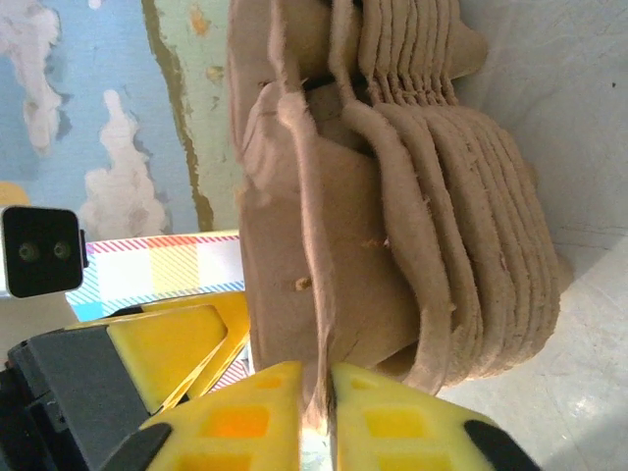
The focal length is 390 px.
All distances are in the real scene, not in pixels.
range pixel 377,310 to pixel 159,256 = 26.7 in
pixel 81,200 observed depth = 10.1 in
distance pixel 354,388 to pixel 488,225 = 2.7 in
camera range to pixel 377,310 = 4.2 in
